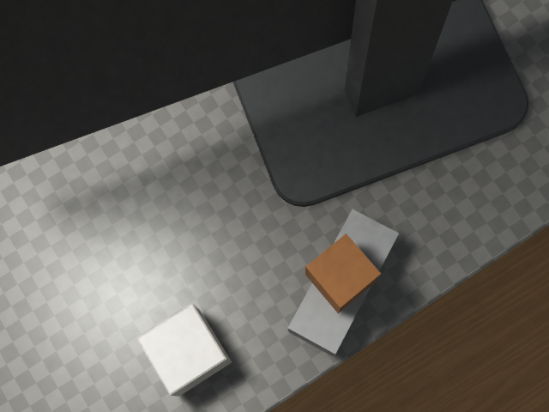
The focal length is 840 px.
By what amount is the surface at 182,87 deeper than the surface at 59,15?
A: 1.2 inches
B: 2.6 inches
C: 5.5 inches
C
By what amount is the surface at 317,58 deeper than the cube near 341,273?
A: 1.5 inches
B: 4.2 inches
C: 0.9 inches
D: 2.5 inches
B
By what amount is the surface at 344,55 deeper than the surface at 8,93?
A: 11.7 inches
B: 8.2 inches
B
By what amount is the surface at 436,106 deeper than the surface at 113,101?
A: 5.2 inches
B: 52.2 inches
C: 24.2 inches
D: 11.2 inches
A
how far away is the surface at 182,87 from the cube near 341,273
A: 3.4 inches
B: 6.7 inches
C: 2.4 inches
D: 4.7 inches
B
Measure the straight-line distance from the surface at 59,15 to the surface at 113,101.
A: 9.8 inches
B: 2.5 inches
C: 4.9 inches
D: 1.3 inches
C
